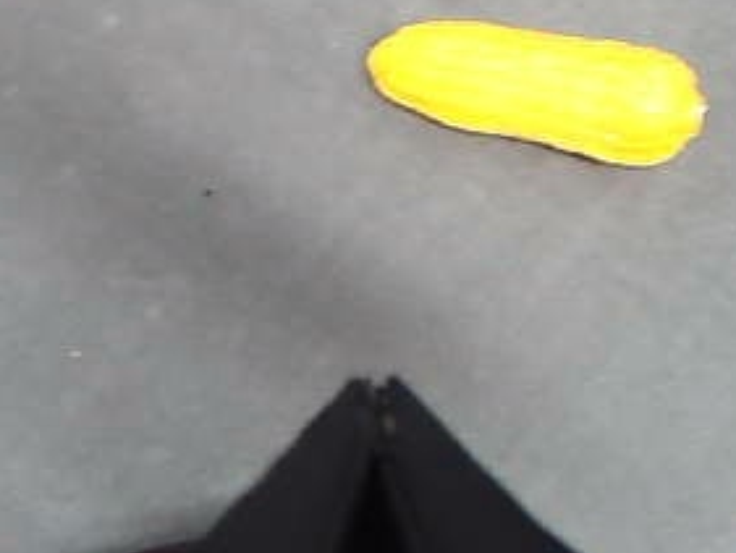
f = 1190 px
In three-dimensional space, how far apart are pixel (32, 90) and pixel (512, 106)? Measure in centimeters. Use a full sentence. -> The estimated distance from pixel (512, 106) to pixel (32, 90) is 22.7 cm.
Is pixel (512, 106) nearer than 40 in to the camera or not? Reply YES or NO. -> YES
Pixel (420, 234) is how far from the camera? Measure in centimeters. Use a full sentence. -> In this image, the depth of pixel (420, 234) is roughly 48.2 cm.
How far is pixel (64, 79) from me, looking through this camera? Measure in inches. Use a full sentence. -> The distance from the camera to pixel (64, 79) is 21.3 in.
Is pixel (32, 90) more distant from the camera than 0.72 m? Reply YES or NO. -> NO
